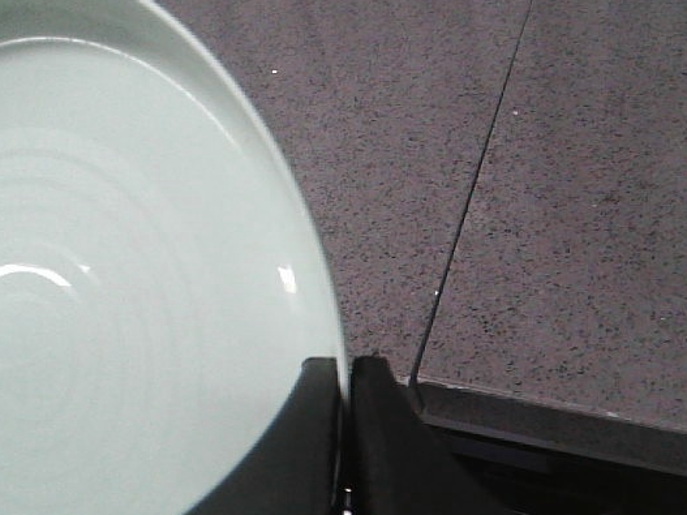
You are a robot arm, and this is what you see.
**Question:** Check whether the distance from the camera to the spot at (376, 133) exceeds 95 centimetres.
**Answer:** no

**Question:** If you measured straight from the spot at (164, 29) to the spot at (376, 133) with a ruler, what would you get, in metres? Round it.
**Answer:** about 0.30 metres

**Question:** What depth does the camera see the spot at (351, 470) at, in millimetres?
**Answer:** about 100 millimetres

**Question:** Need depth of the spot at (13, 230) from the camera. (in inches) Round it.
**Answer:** about 6 inches

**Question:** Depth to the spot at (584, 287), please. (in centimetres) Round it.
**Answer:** about 32 centimetres

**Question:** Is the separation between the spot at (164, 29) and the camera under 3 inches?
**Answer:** no

